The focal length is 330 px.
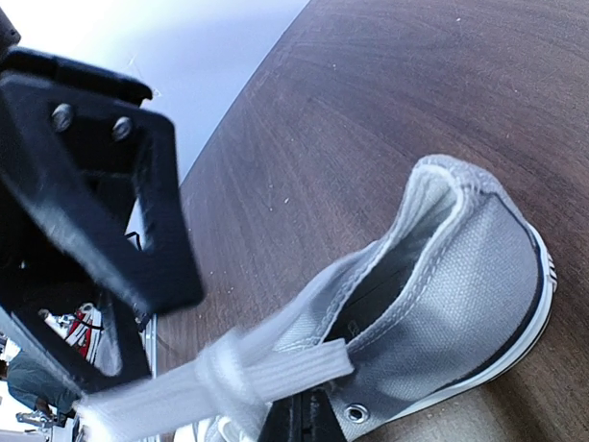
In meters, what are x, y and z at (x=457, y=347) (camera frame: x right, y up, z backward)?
(0.046, -0.036, -0.079)

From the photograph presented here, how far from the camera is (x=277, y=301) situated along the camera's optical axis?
0.230m

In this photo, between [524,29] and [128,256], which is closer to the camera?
[128,256]

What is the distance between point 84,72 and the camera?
93 millimetres

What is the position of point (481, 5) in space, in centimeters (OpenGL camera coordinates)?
(13.4, 15.4, -17.1)

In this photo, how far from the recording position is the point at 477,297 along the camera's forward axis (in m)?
0.074

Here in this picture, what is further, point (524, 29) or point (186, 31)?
point (186, 31)

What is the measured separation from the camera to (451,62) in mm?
179

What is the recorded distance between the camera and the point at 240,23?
0.517m

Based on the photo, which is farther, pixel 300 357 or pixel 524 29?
pixel 524 29

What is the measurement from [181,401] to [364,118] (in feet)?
0.719

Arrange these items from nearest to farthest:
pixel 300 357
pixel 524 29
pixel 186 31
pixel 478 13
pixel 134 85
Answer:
pixel 300 357 → pixel 134 85 → pixel 524 29 → pixel 478 13 → pixel 186 31

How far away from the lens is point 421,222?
0.273ft

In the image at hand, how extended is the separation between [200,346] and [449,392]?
259mm

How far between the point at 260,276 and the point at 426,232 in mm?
192

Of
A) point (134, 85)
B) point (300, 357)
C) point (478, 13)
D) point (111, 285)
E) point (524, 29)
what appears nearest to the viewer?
point (111, 285)

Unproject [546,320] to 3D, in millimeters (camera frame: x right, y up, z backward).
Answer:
(86, -34, -85)

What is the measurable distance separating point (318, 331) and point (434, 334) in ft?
0.115

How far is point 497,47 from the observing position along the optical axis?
0.498 ft

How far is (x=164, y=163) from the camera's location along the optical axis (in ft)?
0.307

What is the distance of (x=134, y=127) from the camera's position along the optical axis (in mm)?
94

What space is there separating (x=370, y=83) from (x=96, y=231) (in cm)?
23.9

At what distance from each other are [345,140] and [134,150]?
0.573 ft
